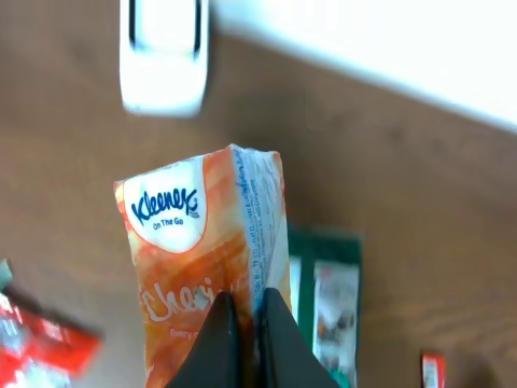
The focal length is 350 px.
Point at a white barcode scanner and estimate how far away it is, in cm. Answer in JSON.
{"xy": [164, 54], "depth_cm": 35.8}
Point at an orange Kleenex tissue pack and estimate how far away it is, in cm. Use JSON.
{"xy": [201, 259], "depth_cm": 9.6}
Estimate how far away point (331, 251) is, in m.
0.420
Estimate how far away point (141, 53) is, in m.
0.353
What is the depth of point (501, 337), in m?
0.459
